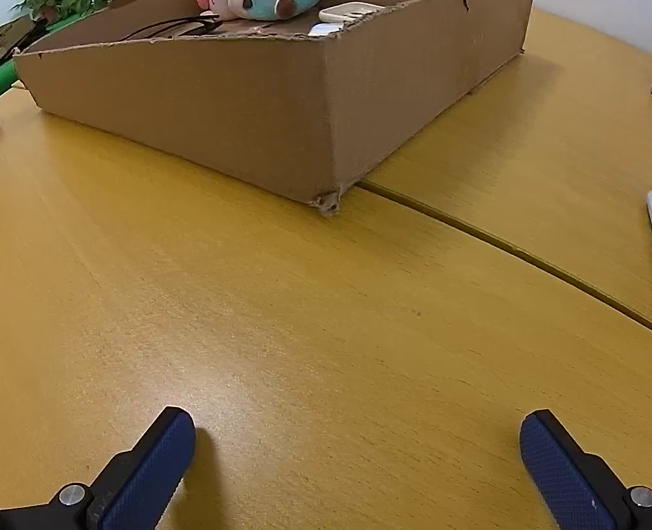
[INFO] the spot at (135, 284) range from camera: 16.4 cm.
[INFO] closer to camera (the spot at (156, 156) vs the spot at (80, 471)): The spot at (80, 471).
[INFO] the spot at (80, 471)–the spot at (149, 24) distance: 54.1 cm.
